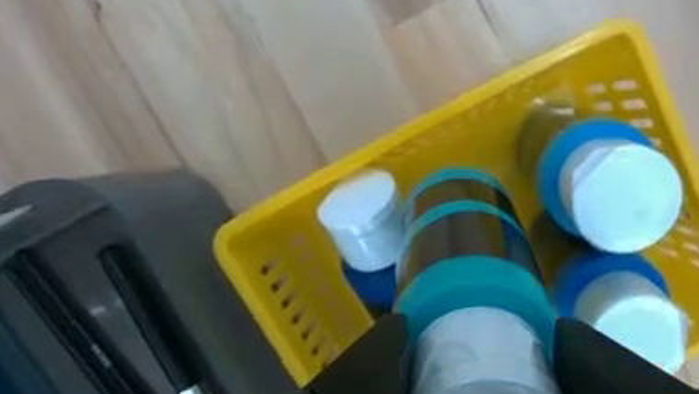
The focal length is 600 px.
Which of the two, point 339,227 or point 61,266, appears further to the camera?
point 61,266

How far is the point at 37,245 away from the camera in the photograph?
0.281 m

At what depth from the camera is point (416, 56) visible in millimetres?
240

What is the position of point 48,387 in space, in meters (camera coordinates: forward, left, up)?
(0.295, 0.141, -0.090)

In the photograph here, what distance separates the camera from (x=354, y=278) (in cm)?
20.0

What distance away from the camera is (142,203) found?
270 millimetres

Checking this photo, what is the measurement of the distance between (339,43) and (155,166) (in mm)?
94

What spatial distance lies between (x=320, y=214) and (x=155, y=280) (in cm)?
11.5

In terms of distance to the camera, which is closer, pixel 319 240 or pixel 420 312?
pixel 420 312

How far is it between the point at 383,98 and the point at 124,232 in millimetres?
127

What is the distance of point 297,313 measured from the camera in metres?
0.226

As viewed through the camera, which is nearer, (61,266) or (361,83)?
(361,83)

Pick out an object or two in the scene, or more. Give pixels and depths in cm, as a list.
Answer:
- yellow tray [648,59]: 17.4 cm
- small blue bottle [464,245]: 12.1 cm

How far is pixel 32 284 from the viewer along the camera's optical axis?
0.283 m

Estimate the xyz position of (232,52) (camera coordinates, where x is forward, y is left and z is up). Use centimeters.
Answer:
(25.3, 4.6, 5.7)

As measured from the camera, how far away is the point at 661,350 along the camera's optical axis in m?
0.144

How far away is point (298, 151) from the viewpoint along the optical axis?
25.6 centimetres

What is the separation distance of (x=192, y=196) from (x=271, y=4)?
0.086 m
